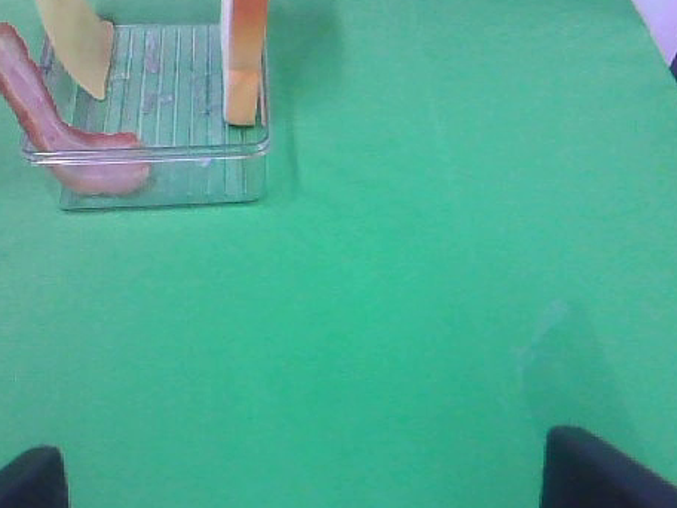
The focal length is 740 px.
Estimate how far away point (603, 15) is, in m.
0.542
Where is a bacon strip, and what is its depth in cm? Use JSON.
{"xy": [18, 77], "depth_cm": 39.1}
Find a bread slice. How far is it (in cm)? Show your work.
Pixel: (239, 46)
Endpoints: (221, 43), (263, 46)
Apparent size = √((263 - 221)² + (46 - 43)²) = 42 px
True size ≈ 2.4 cm
Distance from the camera = focal length · true size / apparent size = 740 · 2.4 / 42 = 42.3 cm
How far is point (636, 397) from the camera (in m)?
0.370
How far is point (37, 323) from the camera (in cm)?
39.3
